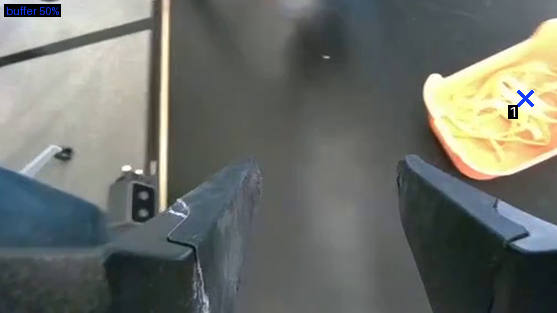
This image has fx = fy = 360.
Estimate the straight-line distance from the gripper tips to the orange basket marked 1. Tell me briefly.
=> The distance from the fingertips to the orange basket marked 1 is 0.302 m.
